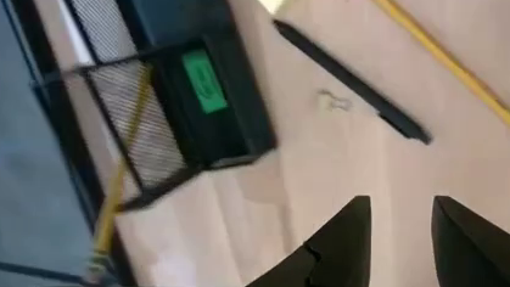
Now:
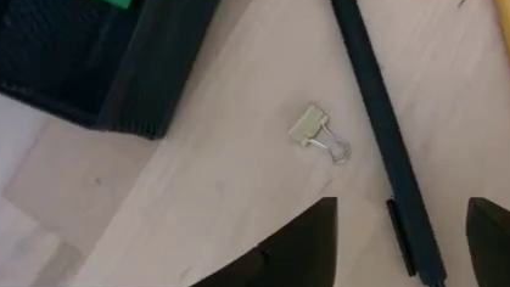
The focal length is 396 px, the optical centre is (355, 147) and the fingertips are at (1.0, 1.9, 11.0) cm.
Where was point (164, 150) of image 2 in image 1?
[283, 149]
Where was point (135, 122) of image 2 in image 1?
[264, 148]
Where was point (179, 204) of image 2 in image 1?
[305, 167]
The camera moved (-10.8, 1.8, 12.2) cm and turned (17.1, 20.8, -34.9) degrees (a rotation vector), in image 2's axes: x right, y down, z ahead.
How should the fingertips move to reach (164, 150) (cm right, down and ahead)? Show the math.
Match in image 1: (283, 149)
Lens distortion: small
Without the rotation = (283, 149) rotated by (-17.1, -20.8, 34.9) degrees = (96, 175)
Shift in x = 96 − 164 = -68 px
Pixels from centre = 96 − 355 = -259 px
Depth = (focal length × move right − pixels from centre × move ahead) ÷ shift = (396 × (-10.8) − (-259) × 12.2) ÷ (-68) = (-4276.8 − (-3159.8)) ÷ (-68) = -1117 ÷ (-68) = 16.4 cm
Right of the camera = (x − centre x) × depth ÷ focal length = (164 − 355) × 16.4 ÷ 396 = -7.9 cm
Down from the camera = (y − centre y) × depth ÷ focal length = (150 − 147) × 16.4 ÷ 396 = 0.1 cm
From the fingertips = (right, down, depth) − fingertips = (-7.9, 0.1, 16.4) − (1.0, 1.9, 11.0) = (-8.9, -1.8, 5.4) cm
Between the fingers? no
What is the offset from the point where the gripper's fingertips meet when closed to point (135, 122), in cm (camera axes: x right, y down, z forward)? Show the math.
Match in image 1: (264, 148)
Lens distortion: small
Without the rotation = (264, 148) rotated by (-17.1, -20.8, 34.9) degrees = (76, 160)
Shift in x = 76 − 135 = -59 px
Pixels from centre = 76 − 355 = -279 px
Depth = (focal length × move right − pixels from centre × move ahead) ÷ shift = (396 × (-10.8) − (-279) × 12.2) ÷ (-59) = (-4276.8 − (-3403.8)) ÷ (-59) = -873 ÷ (-59) = 14.8 cm
Right of the camera = (x − centre x) × depth ÷ focal length = (135 − 355) × 14.8 ÷ 396 = -8.2 cm
Down from the camera = (y − centre y) × depth ÷ focal length = (122 − 147) × 14.8 ÷ 396 = -0.9 cm
From the fingertips = (right, down, depth) − fingertips = (-8.2, -0.9, 14.8) − (1.0, 1.9, 11.0) = (-9.2, -2.8, 3.8) cm
Between the fingers? no
